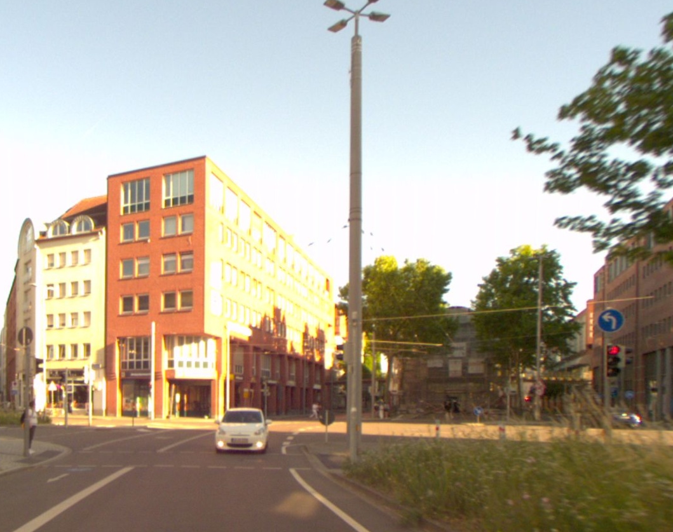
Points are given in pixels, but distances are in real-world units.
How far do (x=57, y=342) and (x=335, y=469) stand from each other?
4541cm

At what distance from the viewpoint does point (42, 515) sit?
296 inches

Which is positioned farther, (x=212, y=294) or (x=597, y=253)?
(x=212, y=294)

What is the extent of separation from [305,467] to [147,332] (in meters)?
38.2

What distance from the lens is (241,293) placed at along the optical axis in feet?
188

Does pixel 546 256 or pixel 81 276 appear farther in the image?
pixel 546 256

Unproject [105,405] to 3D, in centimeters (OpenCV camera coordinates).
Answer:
(-2063, 1184, 4839)

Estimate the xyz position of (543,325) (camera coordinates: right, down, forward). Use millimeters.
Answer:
(18268, 5993, 61812)

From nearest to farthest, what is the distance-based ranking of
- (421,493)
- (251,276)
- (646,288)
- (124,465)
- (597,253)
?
(597,253), (421,493), (124,465), (251,276), (646,288)

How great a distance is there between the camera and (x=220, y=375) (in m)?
51.0

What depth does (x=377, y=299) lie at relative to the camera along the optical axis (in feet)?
191

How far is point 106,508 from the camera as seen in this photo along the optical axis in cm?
824

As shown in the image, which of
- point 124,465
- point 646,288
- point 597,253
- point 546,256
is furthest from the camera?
point 646,288

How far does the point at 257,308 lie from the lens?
2423 inches

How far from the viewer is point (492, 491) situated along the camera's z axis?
717 centimetres

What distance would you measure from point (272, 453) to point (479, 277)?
183 feet

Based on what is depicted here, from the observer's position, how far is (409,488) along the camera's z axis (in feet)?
27.1

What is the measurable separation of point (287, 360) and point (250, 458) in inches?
2195

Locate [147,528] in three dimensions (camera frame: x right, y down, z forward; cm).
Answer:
(-236, 330, 669)

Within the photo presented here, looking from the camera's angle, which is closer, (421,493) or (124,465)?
(421,493)

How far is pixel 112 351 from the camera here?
4925 cm

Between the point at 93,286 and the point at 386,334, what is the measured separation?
1271 inches

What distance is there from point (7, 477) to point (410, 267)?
50229 millimetres
